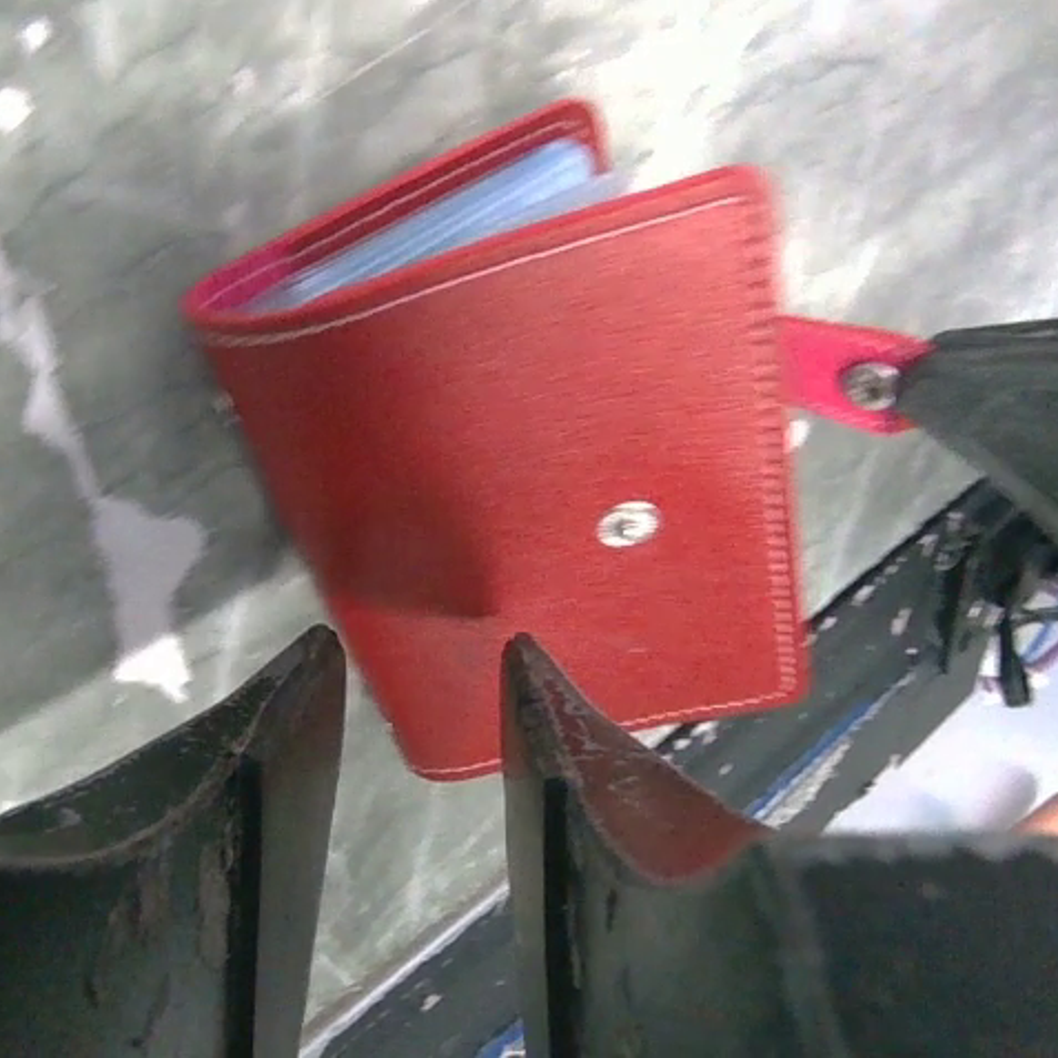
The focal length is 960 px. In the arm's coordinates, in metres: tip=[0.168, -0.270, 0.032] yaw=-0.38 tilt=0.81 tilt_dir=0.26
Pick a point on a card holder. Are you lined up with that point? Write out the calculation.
Card holder: pixel (511, 409)
Where the gripper would land if lowered vertically: (384, 620)
Gap right in the picture ≈ 0.009 m
Gap up in the picture ≈ 0.039 m
Picture right, in the arm's axes = (cos(yaw), sin(yaw)) = (cos(-0.38), sin(-0.38)) = (0.929, -0.371)
Picture up, in the arm's axes = (-sin(yaw), cos(yaw)) = (0.371, 0.929)
Move = gap right × picture right + gap up × picture up = 0.009 × (0.929, -0.371) + 0.039 × (0.371, 0.929) = (0.023, 0.033) m
Target = tip + move = (0.168, -0.270) + (0.023, 0.033) = (0.191, -0.237) m
Distance to move = √(0.023² + 0.033²) = 0.040 m
Lined up (within 0.02 m)? 0.040 ≥ 0.02, so no
